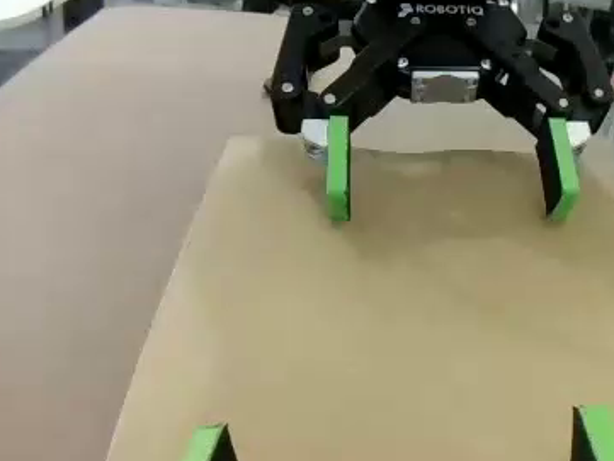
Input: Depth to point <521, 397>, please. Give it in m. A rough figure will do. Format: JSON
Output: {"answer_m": 0.17}
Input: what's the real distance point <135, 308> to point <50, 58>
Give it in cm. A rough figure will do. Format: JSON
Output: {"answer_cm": 40}
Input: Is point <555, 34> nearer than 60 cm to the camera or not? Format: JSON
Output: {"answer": true}
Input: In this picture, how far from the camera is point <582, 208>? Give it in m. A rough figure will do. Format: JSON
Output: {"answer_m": 0.26}
